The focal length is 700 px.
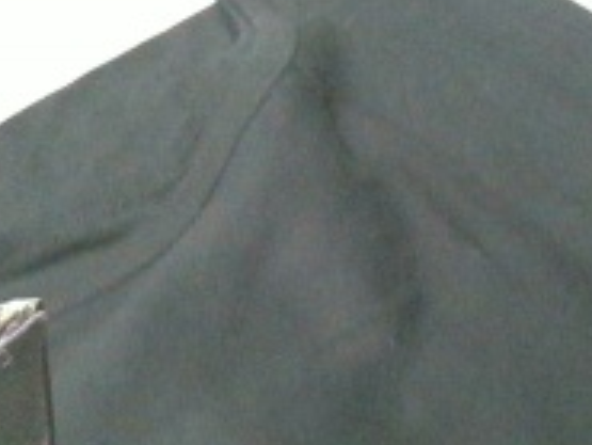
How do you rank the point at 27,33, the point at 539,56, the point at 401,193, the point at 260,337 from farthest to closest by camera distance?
1. the point at 27,33
2. the point at 539,56
3. the point at 401,193
4. the point at 260,337

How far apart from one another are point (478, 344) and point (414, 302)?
0.080ft

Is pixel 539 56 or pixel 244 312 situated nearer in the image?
pixel 244 312

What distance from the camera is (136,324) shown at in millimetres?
234

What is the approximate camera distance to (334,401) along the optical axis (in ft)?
0.670

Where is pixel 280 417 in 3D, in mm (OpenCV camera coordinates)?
(-5, 58, 204)

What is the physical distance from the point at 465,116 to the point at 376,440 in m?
0.132

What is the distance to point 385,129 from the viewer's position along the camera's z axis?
0.269 metres

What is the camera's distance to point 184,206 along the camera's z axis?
0.263m

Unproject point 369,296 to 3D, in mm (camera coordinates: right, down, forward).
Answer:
(24, 24, 225)

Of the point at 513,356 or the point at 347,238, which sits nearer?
the point at 513,356

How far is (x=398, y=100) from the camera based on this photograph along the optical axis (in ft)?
0.909

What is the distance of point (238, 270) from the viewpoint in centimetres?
24.1

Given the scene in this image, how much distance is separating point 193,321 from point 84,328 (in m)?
0.039

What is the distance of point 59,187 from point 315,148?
0.338ft

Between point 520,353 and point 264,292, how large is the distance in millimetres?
84

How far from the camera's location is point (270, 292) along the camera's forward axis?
23.3 cm

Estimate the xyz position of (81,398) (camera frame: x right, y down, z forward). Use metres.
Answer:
(-0.068, 0.056, 0.221)

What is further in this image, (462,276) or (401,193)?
(401,193)

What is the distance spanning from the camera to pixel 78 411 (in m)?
0.218

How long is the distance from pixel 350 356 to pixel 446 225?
0.058 m

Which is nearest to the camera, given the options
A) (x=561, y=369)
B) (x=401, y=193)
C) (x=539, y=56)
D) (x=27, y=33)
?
(x=561, y=369)

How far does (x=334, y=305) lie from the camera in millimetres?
225
